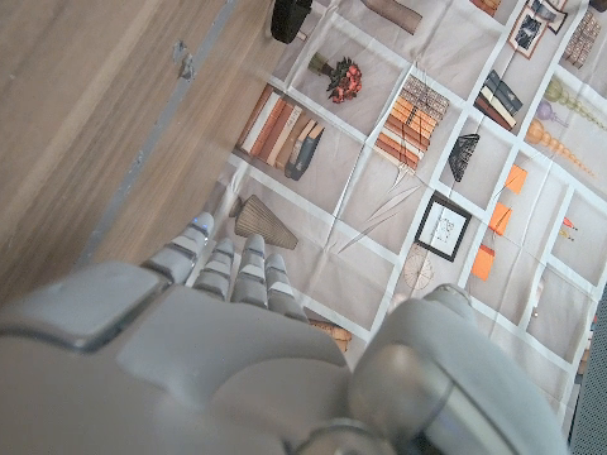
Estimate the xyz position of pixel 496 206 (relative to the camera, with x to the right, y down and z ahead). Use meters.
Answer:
(0.411, -0.040, 0.624)

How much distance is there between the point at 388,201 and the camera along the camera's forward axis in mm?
576

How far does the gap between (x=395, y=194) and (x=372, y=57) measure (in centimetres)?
27.1

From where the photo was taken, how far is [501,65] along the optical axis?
672mm

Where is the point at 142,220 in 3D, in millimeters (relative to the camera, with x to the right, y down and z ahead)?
(-163, -6, 277)

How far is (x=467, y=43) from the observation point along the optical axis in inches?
25.96

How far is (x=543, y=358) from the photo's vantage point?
1.984 ft

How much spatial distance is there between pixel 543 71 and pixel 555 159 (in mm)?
196

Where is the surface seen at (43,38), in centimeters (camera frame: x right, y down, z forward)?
(-10.9, -7.3, 11.5)

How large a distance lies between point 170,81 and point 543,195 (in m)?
0.77

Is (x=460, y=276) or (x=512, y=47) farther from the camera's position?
(x=512, y=47)

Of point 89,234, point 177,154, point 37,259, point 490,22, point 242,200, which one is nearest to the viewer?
point 37,259

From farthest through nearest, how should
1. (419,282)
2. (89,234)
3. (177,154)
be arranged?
(419,282)
(177,154)
(89,234)

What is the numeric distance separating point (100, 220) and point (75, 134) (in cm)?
7.6

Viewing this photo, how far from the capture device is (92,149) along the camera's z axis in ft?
0.55

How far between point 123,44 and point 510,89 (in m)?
0.79

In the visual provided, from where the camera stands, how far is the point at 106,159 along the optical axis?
18.5cm

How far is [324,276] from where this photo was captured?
531mm

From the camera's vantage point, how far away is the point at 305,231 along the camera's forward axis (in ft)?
1.75

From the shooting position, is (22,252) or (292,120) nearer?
(22,252)

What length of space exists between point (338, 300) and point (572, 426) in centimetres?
56.2

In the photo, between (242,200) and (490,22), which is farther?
(490,22)

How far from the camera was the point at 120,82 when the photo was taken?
169 mm
